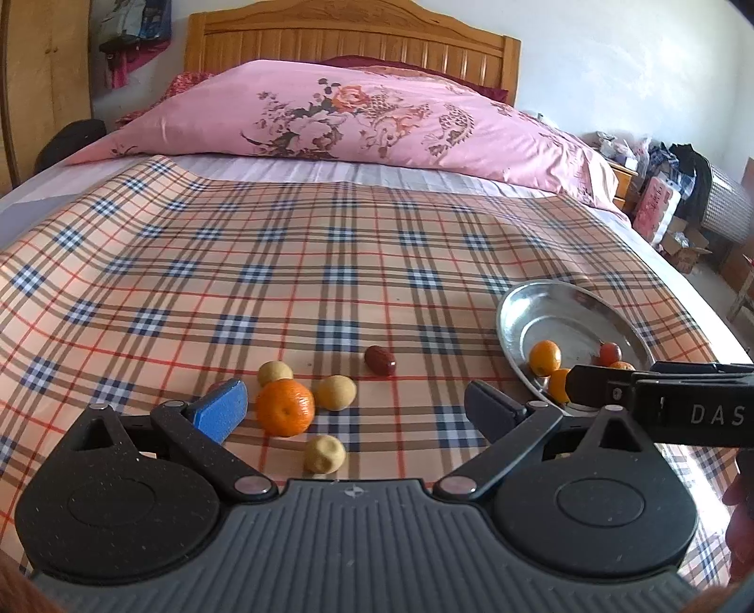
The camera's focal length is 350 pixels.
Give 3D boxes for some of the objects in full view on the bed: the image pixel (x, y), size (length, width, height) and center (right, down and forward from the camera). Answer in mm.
- round beige longan: [324, 454]; [26, 23, 22]; [-35, 103, 221] mm
- round beige longan: [336, 393]; [30, 22, 21]; [-31, 69, 264] mm

